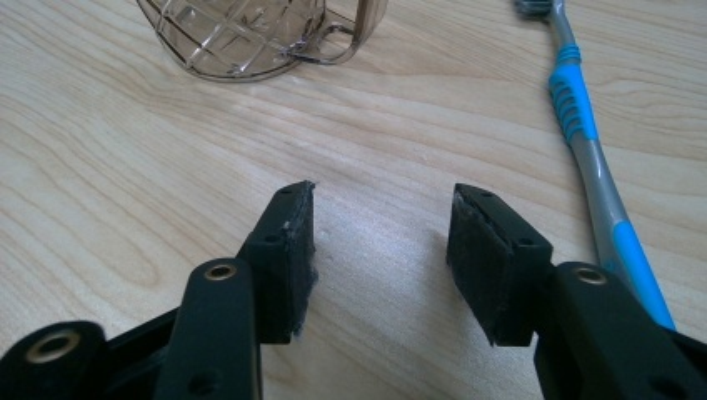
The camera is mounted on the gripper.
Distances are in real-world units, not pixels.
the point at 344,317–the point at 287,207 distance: 4 cm
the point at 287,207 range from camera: 8 cm
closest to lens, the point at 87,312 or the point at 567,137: the point at 87,312
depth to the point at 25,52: 15 cm
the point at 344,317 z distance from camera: 10 cm
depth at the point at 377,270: 11 cm
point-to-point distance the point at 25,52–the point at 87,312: 13 cm
